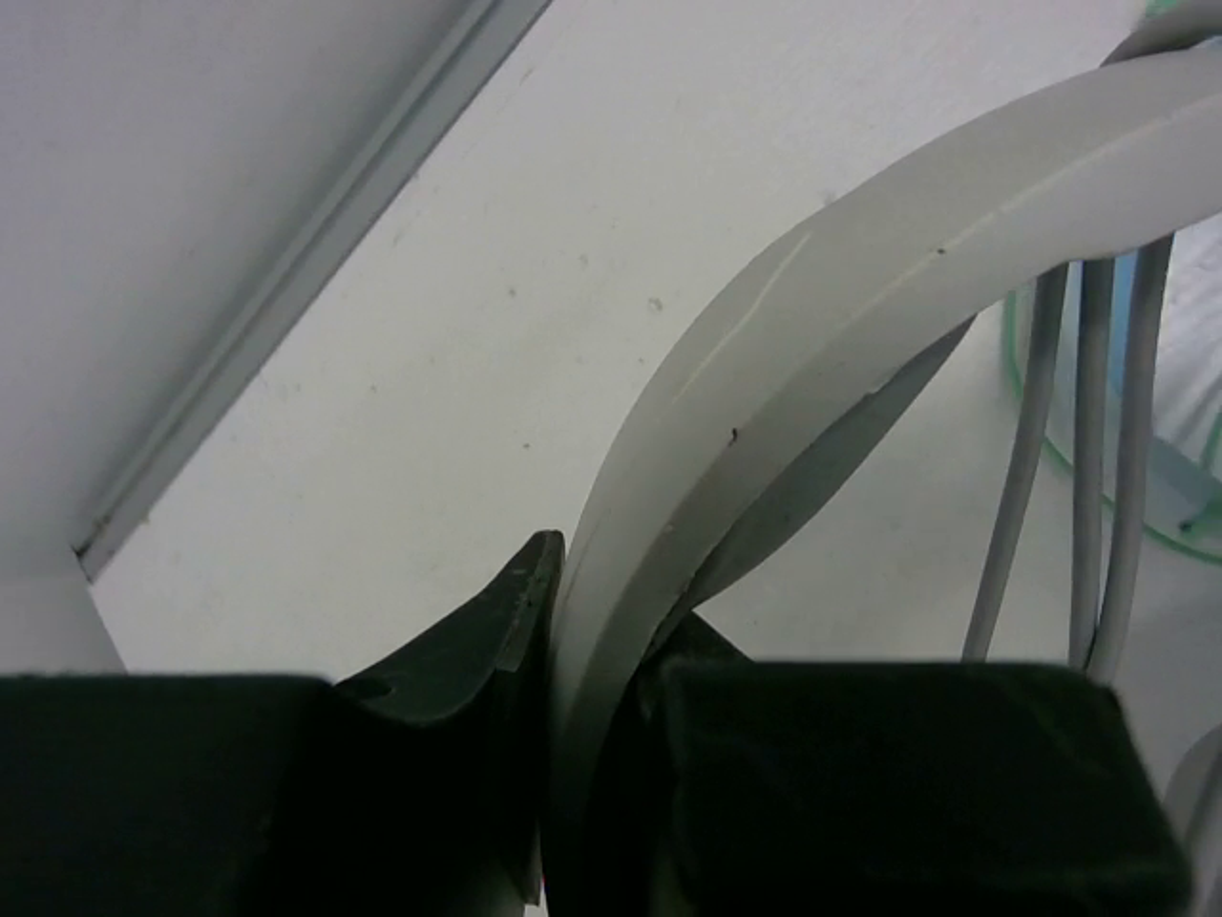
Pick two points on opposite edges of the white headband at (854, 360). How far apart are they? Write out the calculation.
Actual span: about 9.0 cm
Edge pixels: (552, 645), (1178, 56)
Span in the image = sqrt((1178 - 552)^2 + (645 - 56)^2) = 860 px
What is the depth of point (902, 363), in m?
0.069
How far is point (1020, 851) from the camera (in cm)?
3.0
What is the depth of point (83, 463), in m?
0.551
